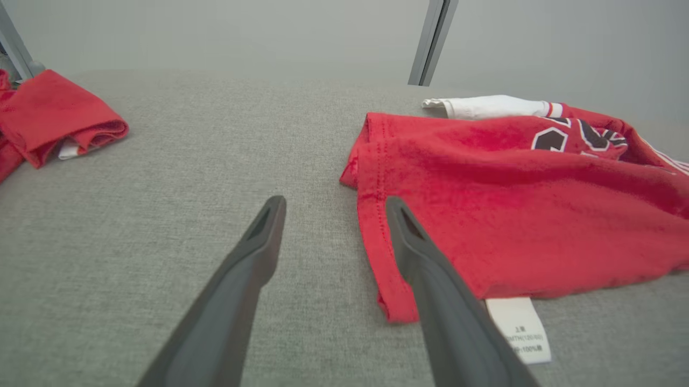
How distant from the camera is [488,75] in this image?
678 millimetres

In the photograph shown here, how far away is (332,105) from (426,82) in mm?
500

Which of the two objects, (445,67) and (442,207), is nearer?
(442,207)

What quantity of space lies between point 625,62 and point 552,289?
34.11 inches

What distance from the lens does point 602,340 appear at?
13.3 centimetres

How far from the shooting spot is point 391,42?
2.020ft

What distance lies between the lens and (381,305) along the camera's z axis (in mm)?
135

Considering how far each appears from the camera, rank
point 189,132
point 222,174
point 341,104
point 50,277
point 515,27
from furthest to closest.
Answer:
point 515,27 > point 341,104 > point 189,132 > point 222,174 > point 50,277

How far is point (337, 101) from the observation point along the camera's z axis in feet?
1.010

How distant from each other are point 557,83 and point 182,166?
2.912ft

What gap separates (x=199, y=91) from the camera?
30.3 centimetres

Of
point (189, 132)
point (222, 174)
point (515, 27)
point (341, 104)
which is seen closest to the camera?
point (222, 174)

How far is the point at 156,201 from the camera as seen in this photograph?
0.171 m

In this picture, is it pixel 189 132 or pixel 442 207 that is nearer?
pixel 442 207

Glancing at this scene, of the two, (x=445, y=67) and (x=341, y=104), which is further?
(x=445, y=67)

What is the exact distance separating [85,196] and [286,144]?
0.469ft

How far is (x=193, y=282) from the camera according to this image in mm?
136

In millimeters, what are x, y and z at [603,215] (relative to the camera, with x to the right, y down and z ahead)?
(176, 20, 171)

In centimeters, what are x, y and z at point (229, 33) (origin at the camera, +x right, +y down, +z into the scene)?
(-26.5, -35.6, 60.4)

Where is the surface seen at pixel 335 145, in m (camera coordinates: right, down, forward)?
(-0.007, -0.036, 0.233)

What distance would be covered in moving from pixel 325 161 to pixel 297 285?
105 mm

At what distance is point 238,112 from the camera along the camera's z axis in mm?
267

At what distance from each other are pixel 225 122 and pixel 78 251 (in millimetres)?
148
